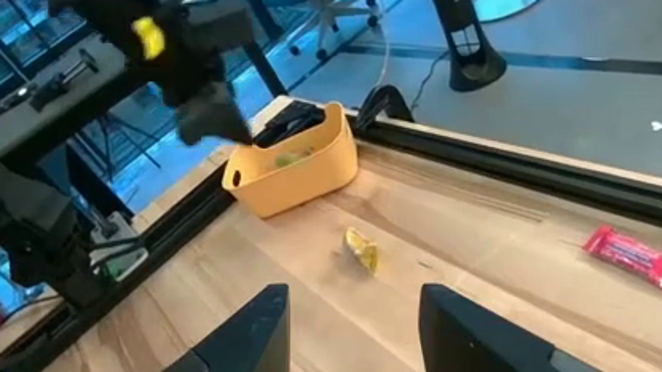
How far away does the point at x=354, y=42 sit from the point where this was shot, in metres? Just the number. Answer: 3.400
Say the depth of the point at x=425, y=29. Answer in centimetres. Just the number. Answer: 303.1
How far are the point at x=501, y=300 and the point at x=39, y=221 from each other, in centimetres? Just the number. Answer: 46.5
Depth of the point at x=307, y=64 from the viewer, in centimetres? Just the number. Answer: 345.0
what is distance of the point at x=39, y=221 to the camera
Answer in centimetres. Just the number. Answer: 53.8
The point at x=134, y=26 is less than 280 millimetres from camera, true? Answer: No
